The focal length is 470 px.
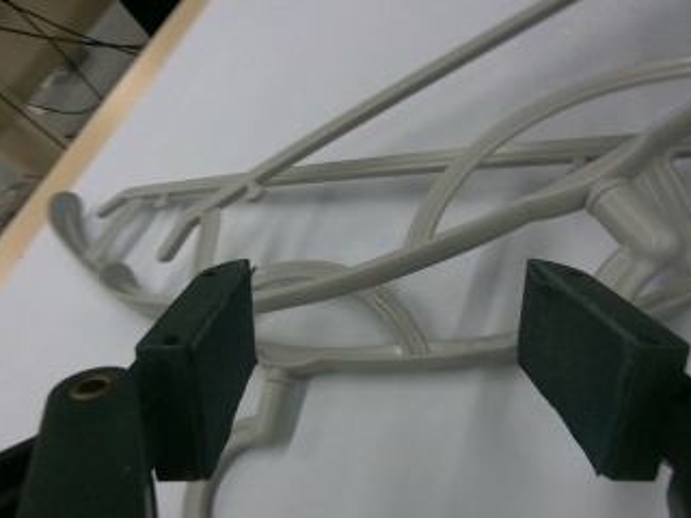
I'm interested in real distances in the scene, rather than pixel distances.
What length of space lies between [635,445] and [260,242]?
21.0 cm

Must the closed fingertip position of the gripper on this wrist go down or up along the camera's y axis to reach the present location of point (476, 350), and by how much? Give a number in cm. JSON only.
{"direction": "down", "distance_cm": 2.7}

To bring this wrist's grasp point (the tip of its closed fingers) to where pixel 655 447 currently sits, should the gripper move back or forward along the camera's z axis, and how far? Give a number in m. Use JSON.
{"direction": "back", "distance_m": 0.042}

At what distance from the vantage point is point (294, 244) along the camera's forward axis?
246 millimetres

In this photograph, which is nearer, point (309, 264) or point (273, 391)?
point (273, 391)

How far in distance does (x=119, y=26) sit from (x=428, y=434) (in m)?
1.726

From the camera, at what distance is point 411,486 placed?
166 mm

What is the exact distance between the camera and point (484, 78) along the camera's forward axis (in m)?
0.254

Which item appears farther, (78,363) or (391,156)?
(78,363)

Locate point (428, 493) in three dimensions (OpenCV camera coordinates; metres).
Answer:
(0.029, 0.082, 0.163)

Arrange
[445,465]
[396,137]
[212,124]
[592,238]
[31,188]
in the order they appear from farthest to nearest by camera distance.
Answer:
[31,188] > [212,124] > [396,137] > [592,238] > [445,465]

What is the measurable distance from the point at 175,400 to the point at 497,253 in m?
0.159

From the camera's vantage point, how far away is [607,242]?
18.4 cm

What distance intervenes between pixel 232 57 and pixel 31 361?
0.848 ft

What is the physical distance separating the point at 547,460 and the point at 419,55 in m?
0.233

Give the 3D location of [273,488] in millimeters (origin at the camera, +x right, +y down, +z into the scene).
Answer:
(-29, 91, 185)

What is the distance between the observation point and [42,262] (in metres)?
0.328

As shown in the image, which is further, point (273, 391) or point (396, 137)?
point (396, 137)

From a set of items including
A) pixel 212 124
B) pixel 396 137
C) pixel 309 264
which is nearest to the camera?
pixel 309 264

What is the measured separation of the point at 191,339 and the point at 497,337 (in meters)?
0.132

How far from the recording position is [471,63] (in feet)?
0.868

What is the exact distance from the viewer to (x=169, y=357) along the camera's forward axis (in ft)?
0.233

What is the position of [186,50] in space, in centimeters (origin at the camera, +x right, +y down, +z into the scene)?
(-13.7, -18.1, 40.6)

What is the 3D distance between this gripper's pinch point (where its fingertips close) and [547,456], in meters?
0.092

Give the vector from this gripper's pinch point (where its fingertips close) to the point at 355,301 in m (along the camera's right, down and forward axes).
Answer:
(-0.006, 0.012, 0.101)

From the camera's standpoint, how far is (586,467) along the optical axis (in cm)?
15.0

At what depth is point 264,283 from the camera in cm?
22.8
